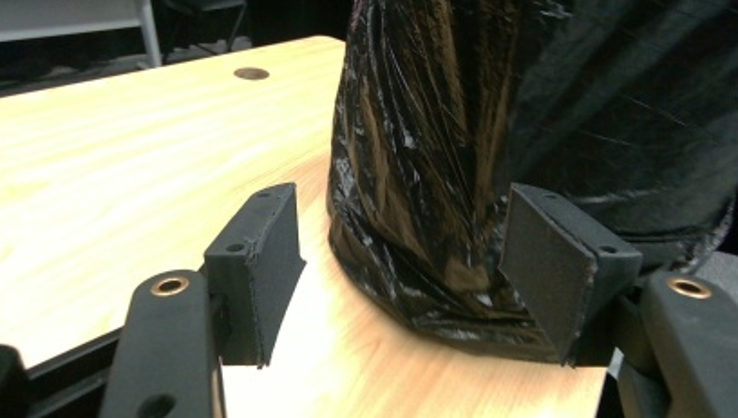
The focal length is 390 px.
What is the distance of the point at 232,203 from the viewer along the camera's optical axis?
33.2 centimetres

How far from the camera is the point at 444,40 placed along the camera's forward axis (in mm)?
160

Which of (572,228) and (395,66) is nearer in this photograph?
(572,228)

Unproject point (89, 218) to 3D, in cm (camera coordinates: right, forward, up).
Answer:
(-21.1, 29.6, -0.7)

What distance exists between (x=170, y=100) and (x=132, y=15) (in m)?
1.866

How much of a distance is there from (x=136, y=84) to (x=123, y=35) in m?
1.984

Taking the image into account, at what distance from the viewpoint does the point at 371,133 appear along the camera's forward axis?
0.212 m

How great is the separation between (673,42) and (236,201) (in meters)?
0.300

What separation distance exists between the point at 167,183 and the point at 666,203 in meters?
0.351

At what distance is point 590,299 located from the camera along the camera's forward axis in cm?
7.3

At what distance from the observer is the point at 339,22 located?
65.65 inches

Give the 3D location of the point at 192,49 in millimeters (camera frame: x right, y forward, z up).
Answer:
(-1027, 2279, 928)

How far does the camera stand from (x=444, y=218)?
0.619 ft

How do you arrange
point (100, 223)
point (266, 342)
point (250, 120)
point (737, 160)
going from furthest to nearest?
point (250, 120)
point (100, 223)
point (737, 160)
point (266, 342)

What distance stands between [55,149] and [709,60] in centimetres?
46.3

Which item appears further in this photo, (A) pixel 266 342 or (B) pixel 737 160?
(B) pixel 737 160

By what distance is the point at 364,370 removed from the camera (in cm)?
23.0

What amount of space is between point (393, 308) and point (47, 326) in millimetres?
201

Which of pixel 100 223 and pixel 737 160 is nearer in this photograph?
pixel 737 160

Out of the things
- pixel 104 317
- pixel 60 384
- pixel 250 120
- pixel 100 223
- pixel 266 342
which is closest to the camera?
pixel 60 384

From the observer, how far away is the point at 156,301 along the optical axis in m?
0.066

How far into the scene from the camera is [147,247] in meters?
0.281

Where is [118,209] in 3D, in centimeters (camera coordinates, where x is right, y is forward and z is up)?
(-19.7, 30.8, 0.0)
